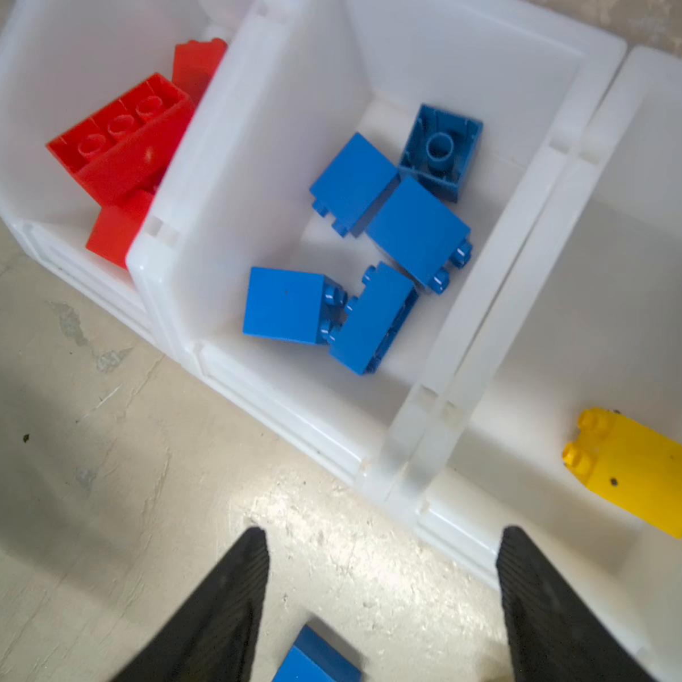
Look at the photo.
If the goal is to get the red lego at column 119, row 148 nearer the photo's vertical midline, should I tap its left or right side?
(A) right
(B) left
B
If someone viewed this photo upside down, would the small blue lego at column 293, row 302 look higher than the yellow lego at column 630, row 465 to them?
(A) yes
(B) no
B
If a spotlight sweeping sideways lit the blue brick at column 421, row 235 first and then the red lego at column 119, row 148, which way was it moving, right or left?
(A) left
(B) right
A
If you numbered the small blue lego at column 293, row 302 and the blue brick at column 421, row 235 from right to left, which would get number 1: the blue brick at column 421, row 235 or the small blue lego at column 293, row 302?
(A) the small blue lego
(B) the blue brick
B
Between the claim that the small blue lego at column 293, row 302 is further left than the yellow lego at column 630, row 465 and the claim that the yellow lego at column 630, row 465 is further left than the small blue lego at column 293, row 302, which is correct, the second claim or the first claim?
(A) the second claim
(B) the first claim
B
In top-left-origin pixel coordinates, is the y of the red lego at column 119, row 148 minus the y of the small blue lego at column 293, row 302 positive or negative?
(A) negative
(B) positive
A
